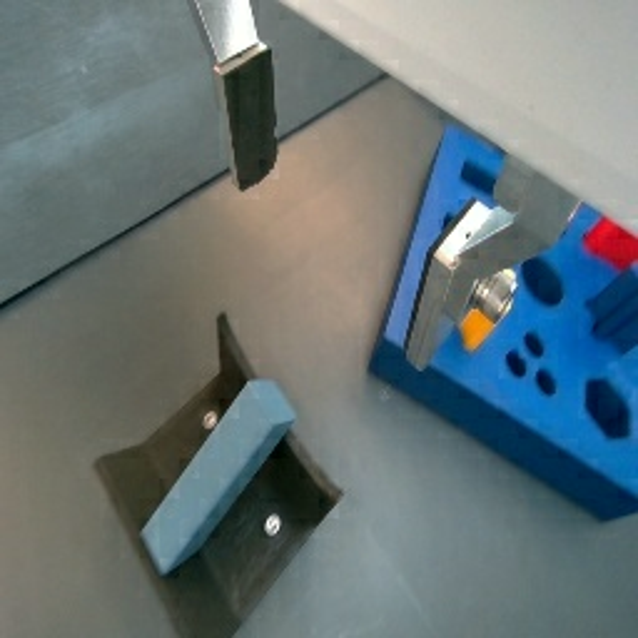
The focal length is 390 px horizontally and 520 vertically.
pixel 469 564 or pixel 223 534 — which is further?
pixel 469 564

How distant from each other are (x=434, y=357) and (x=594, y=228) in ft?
0.72

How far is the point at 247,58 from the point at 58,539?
0.873 feet

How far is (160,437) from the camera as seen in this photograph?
0.29 metres

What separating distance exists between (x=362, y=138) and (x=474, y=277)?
0.40m

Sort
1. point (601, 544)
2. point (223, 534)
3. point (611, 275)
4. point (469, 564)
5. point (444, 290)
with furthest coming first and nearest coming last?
point (611, 275) > point (601, 544) > point (469, 564) > point (223, 534) > point (444, 290)

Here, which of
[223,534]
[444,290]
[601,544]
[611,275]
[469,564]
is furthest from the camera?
[611,275]

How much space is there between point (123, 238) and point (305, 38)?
0.27m

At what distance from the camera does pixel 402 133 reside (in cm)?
48.8

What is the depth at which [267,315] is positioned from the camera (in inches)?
14.03

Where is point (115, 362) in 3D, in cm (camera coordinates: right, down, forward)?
(-16.0, 2.7, 31.5)

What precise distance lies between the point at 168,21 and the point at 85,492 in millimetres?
316

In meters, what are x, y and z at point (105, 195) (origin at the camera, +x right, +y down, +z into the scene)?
(-0.185, -0.083, 0.347)

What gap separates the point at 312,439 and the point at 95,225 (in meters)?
0.24

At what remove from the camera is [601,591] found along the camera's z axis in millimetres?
311

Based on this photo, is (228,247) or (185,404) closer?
(185,404)

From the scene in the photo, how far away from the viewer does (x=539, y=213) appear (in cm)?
8.2

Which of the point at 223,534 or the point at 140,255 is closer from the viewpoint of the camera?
the point at 223,534

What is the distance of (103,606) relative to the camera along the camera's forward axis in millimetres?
252

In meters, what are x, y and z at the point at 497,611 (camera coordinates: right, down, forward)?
(0.141, 0.167, 0.292)

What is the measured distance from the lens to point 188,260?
0.36m

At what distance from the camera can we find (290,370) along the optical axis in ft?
1.11

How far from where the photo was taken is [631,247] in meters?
0.37
